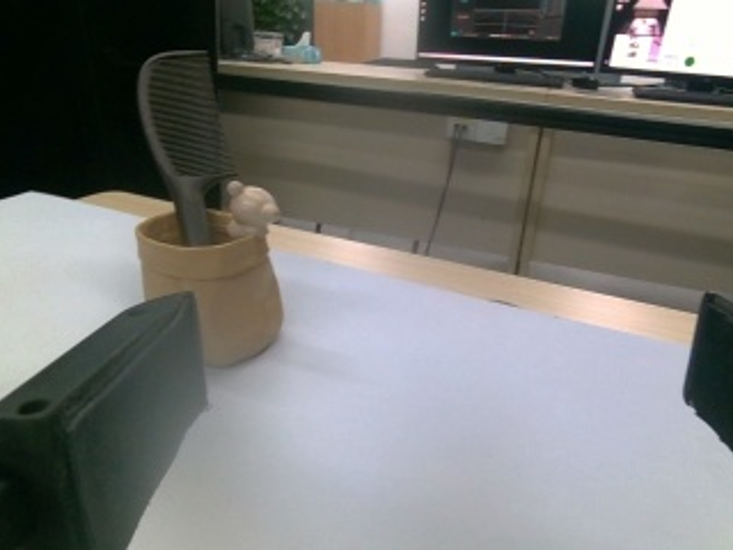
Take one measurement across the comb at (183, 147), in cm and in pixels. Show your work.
Real size: about 4.8 cm
Edge pixels: (152, 154), (224, 139)
Apparent size = sqrt((224 - 152)^2 + (154 - 139)^2) = 74 px
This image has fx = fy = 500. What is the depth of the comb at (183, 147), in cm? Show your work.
Depth = focal length * real size / apparent size = 500 * 4.8 / 74 = 32.4 cm
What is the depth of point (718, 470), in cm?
24.6
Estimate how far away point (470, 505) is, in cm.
22.1
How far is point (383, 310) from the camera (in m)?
0.374
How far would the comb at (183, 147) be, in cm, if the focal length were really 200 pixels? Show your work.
Depth = focal length * real size / apparent size = 200 * 4.8 / 74 = 13.0 cm
